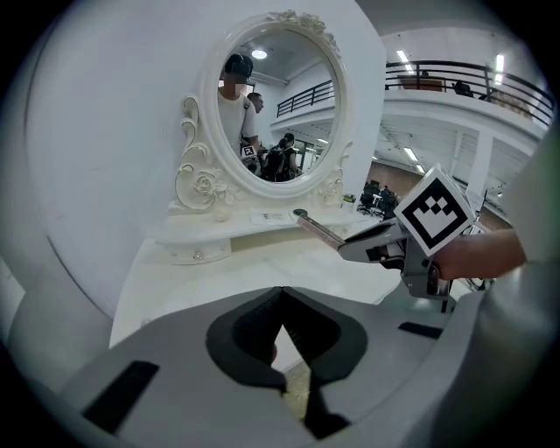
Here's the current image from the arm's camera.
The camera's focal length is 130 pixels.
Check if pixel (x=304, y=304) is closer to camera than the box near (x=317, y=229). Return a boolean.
True

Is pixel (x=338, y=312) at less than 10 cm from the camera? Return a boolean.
True

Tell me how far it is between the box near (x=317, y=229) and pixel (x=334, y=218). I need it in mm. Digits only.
325

